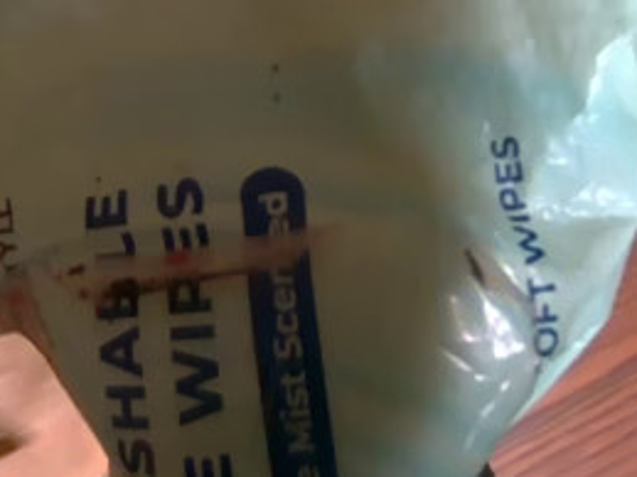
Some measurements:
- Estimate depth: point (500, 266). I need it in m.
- About 0.069 m.
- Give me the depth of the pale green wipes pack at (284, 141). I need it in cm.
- About 6.8 cm.
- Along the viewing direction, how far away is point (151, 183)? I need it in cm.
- About 6.6 cm.
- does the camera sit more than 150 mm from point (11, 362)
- Yes.
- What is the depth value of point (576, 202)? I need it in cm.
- About 7.7 cm.
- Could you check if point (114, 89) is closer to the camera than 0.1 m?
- Yes.
